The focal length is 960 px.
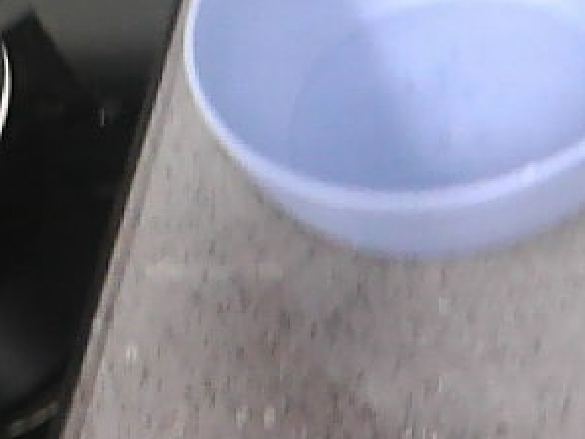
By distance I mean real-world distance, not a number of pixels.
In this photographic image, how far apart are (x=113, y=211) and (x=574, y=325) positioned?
0.557ft

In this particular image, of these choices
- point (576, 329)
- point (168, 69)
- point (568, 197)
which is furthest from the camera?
point (168, 69)

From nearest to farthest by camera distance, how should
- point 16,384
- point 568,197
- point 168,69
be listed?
1. point 568,197
2. point 16,384
3. point 168,69

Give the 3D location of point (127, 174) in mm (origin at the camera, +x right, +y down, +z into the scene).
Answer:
(-64, -17, 371)

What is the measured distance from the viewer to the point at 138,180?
369 mm

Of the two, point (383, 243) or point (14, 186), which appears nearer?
point (383, 243)

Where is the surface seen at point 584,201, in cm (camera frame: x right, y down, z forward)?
(8.3, -0.5, 27.9)

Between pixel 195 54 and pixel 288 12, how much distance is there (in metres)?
0.058

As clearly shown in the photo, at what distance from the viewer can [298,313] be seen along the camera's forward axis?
0.322 meters

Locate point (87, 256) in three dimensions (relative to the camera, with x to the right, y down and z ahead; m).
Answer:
(-0.075, 0.014, 0.351)

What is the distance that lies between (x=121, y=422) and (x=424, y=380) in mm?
100

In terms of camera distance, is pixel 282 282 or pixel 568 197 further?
pixel 282 282

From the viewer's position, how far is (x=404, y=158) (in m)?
0.336

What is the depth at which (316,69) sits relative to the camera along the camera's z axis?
0.359 metres

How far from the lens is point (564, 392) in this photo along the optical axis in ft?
0.939

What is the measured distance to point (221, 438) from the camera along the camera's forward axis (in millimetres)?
302

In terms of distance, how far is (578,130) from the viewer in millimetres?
322

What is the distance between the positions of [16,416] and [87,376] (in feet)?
0.088

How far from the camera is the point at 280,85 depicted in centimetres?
34.6

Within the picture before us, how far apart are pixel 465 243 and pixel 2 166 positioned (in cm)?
19.9

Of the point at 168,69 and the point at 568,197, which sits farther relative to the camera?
the point at 168,69

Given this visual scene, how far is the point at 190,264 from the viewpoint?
0.344m

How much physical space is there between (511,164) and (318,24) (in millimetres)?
88
